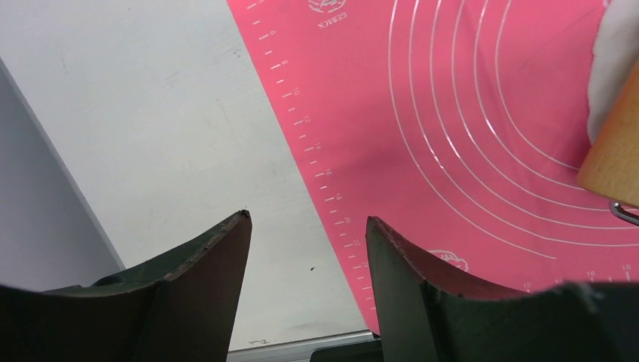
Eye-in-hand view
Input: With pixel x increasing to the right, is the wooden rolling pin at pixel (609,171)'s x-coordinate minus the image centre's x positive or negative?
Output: positive
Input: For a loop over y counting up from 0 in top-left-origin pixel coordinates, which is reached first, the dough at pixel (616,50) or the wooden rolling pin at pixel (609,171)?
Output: the dough
